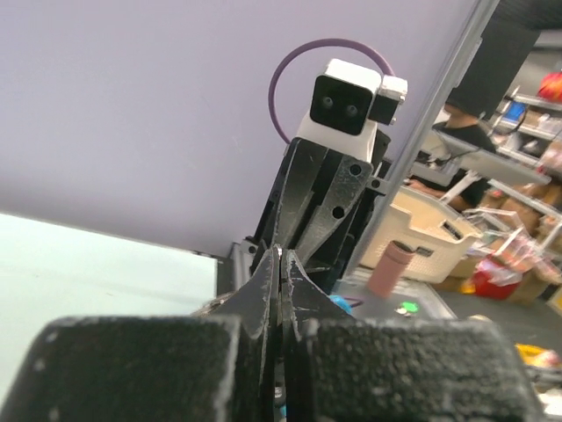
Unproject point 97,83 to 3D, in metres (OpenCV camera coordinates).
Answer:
(-0.346, -0.241, 0.632)

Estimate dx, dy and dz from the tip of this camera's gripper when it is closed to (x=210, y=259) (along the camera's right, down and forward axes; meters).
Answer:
(-0.156, 0.081, 0.584)

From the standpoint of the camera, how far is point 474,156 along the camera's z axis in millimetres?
907

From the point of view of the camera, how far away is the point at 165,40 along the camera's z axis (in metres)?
0.618

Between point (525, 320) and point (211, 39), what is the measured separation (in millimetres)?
3298

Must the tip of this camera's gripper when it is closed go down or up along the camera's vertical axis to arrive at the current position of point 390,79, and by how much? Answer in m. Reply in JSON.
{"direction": "up", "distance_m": 0.114}

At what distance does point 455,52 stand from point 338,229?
64.8 cm

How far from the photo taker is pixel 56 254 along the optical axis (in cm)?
58.3

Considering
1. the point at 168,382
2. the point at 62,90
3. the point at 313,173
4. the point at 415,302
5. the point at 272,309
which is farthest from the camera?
the point at 415,302

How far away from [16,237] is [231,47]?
1.670 feet

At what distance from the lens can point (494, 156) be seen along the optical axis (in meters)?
0.882

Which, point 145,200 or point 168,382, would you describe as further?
point 145,200

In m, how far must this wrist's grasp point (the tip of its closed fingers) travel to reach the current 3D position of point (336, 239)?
0.096

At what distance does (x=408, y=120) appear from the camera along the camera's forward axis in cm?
75.9

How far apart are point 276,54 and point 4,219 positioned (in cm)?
58.6

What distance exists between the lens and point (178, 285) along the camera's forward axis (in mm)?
624

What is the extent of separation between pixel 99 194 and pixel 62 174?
0.254ft

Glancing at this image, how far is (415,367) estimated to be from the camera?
0.104 feet

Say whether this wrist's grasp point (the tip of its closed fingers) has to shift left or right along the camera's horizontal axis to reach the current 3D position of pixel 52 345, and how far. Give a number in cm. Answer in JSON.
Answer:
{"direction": "left", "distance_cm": 2.1}

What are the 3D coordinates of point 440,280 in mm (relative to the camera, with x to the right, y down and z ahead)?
(475, 204, 1037)

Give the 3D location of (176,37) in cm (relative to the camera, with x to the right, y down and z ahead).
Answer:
(-19.6, -32.0, 61.9)

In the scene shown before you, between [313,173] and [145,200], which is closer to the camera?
[313,173]

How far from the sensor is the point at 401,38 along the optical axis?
68.2 cm

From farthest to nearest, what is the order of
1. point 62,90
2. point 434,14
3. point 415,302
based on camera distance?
1. point 415,302
2. point 434,14
3. point 62,90

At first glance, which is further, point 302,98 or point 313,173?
point 302,98

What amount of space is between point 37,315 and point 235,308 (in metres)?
0.518

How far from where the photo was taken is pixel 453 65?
27.51 inches
